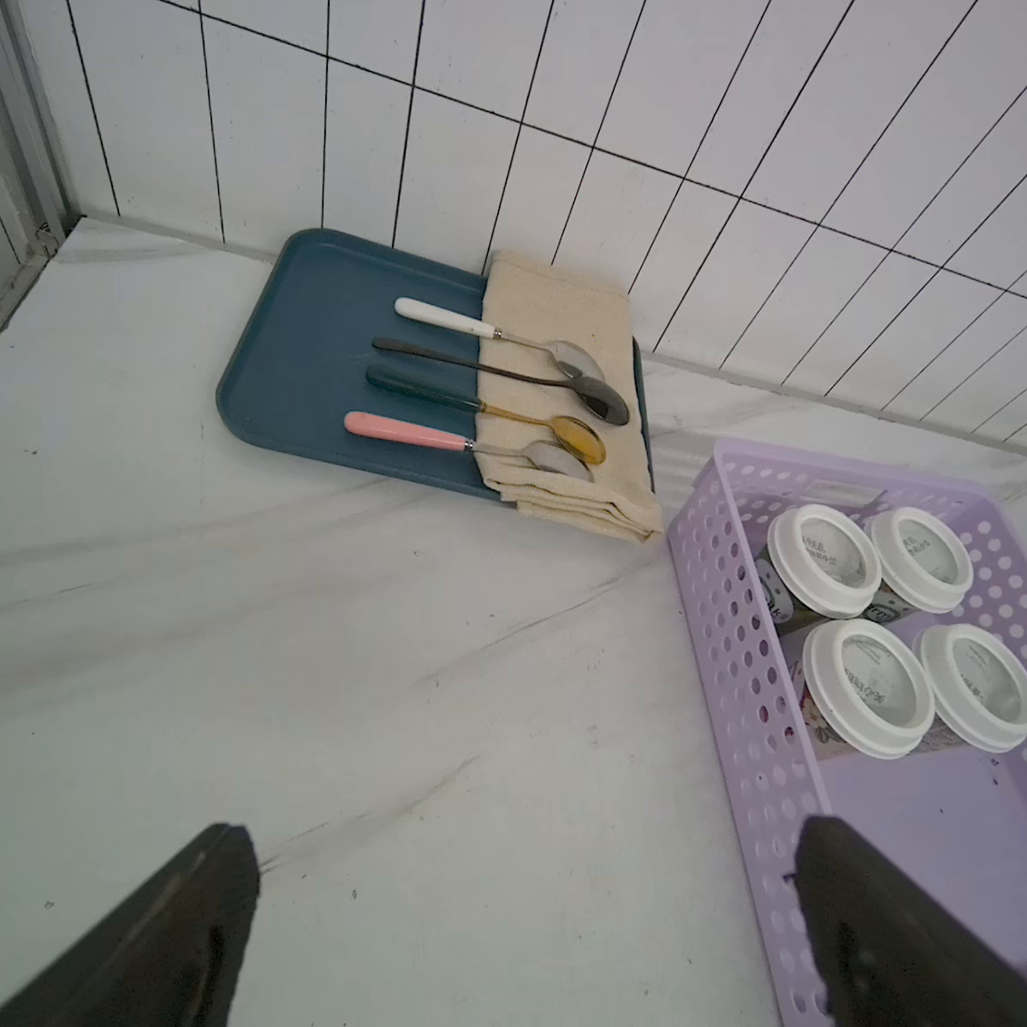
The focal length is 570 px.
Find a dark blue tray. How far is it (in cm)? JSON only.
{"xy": [294, 376], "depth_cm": 40.6}
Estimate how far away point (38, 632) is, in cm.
27.9
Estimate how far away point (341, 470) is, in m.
0.38
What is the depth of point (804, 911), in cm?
9.1
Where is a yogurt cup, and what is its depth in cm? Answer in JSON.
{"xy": [922, 554], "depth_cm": 39.1}
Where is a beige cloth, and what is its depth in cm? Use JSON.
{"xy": [545, 305], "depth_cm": 49.4}
